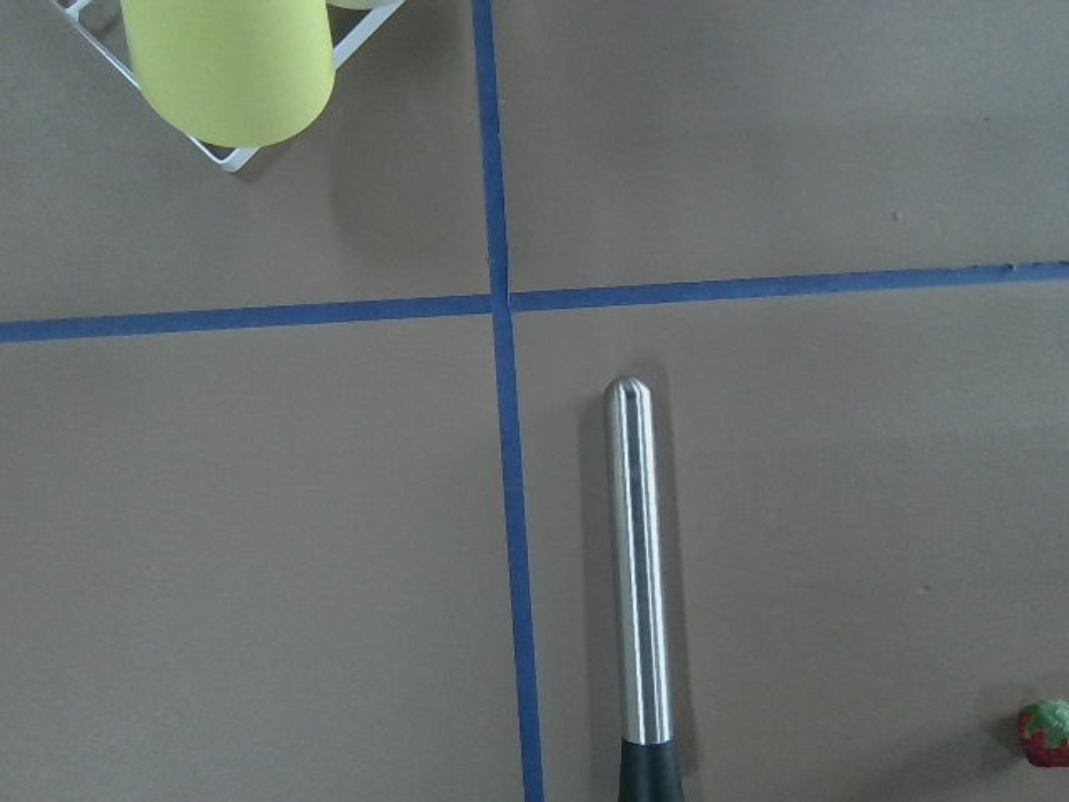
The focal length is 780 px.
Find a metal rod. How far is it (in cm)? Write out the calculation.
Position in the image: (628, 408)
Opposite edges: (626, 378), (649, 745)
Apparent size = √((649 - 626)² + (745 - 378)²) = 368 px
True size ≈ 17.4 cm
Depth = focal length · true size / apparent size = 780 · 17.4 / 368 = 36.9 cm
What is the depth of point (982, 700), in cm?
39.5
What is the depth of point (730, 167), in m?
0.394
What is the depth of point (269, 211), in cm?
38.2
